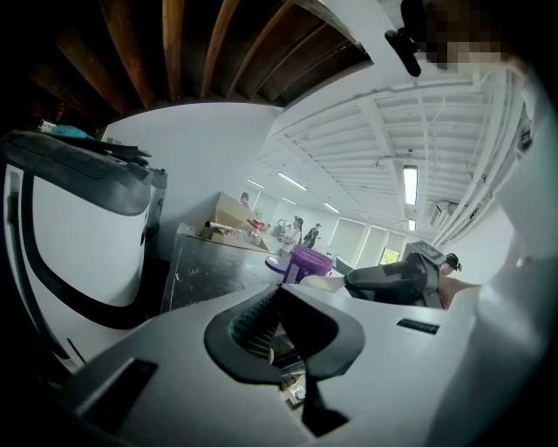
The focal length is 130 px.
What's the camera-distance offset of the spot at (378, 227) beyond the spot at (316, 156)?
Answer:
Approximately 170 centimeters.
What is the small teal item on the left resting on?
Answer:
A large grey and white object
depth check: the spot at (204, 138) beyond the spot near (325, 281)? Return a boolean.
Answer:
true
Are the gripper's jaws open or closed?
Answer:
Closed or nearly closed
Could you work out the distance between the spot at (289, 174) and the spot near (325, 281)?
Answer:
Looks like 441 centimeters.
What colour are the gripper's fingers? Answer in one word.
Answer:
Black
